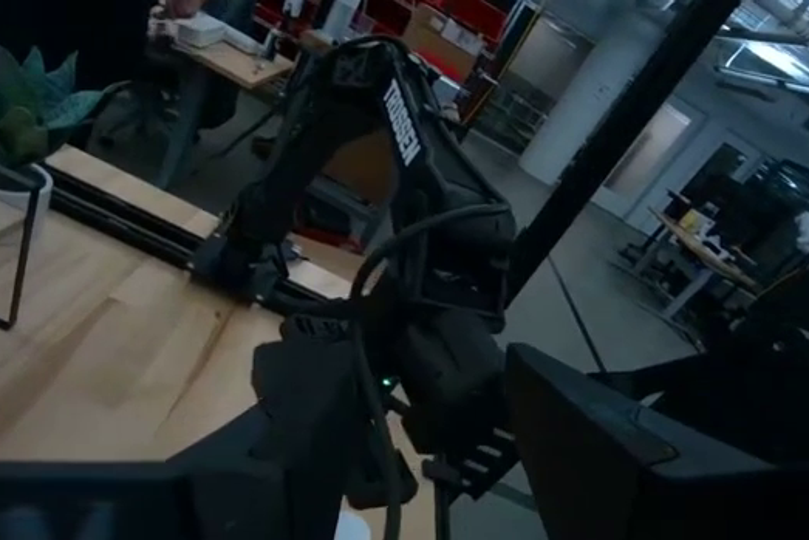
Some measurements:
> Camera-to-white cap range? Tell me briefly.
Approximately 0.447 metres.
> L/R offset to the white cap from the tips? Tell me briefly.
Maybe 0.047 metres to the left.
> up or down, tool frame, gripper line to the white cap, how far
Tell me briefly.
0.301 metres down.
